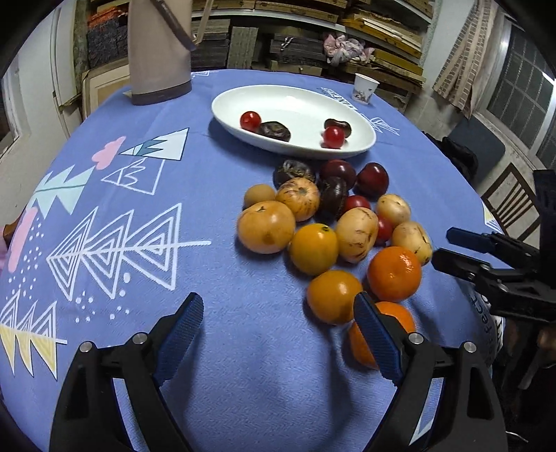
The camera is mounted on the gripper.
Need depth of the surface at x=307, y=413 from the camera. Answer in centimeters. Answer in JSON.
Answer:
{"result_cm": 10.5}
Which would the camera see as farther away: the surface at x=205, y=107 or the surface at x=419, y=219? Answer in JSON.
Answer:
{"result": "surface at x=205, y=107"}
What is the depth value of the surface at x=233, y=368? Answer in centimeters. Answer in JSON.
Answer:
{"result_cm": 11.9}
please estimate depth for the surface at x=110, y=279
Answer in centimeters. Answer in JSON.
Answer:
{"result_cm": 13.5}
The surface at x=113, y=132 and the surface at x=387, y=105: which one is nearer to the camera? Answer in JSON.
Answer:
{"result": "surface at x=113, y=132"}
